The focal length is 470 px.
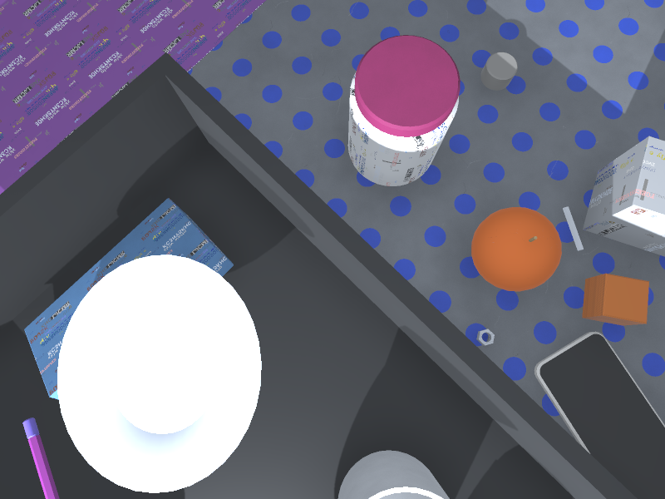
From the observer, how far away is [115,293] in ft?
1.142

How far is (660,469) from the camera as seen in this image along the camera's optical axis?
0.388 m

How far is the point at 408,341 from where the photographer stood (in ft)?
1.369

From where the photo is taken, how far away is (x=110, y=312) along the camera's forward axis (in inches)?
13.72

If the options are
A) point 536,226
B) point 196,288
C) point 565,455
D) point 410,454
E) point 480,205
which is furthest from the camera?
point 480,205

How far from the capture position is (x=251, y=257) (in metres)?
0.435

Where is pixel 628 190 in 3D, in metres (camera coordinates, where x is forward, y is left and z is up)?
(0.377, -0.238, 0.048)

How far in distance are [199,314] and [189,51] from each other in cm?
111.5

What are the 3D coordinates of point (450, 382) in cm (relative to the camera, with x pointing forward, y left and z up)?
(41.0, -10.4, -11.7)

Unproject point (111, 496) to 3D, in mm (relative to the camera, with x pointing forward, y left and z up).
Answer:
(396, 187, -208)

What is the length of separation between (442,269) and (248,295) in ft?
0.590

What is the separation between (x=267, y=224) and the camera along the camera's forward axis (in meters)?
0.441

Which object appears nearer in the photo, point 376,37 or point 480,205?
point 480,205

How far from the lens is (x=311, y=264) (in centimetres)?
43.3

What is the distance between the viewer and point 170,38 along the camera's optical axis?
1.258m

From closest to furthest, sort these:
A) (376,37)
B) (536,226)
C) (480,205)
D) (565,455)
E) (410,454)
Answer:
(565,455) < (536,226) < (410,454) < (480,205) < (376,37)

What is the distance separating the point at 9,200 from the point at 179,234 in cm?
11.7

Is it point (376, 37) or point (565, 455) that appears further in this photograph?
point (376, 37)

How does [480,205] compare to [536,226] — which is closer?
[536,226]

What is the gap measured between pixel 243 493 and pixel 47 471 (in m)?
0.149

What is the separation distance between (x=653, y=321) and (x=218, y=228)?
0.405m

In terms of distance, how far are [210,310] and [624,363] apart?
0.358 meters

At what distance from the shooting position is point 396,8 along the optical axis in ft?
1.604
